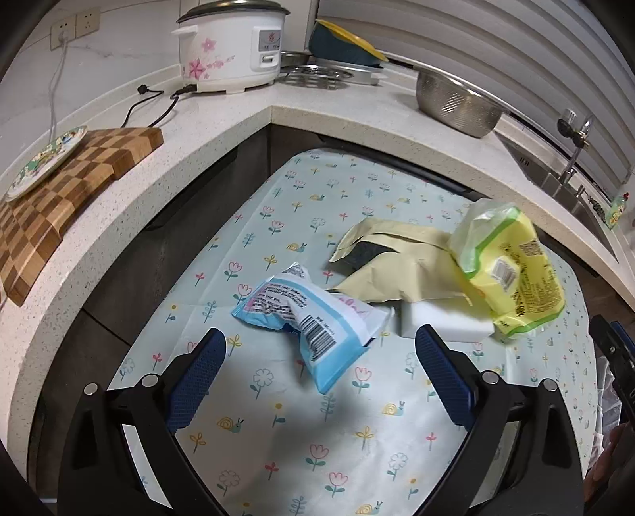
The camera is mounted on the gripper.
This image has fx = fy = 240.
Give me the difference in range between point (391, 111) and point (245, 54), the first being farther. Use a full sentence.
Answer: Compared with point (245, 54), point (391, 111) is farther from the lens by 93 mm.
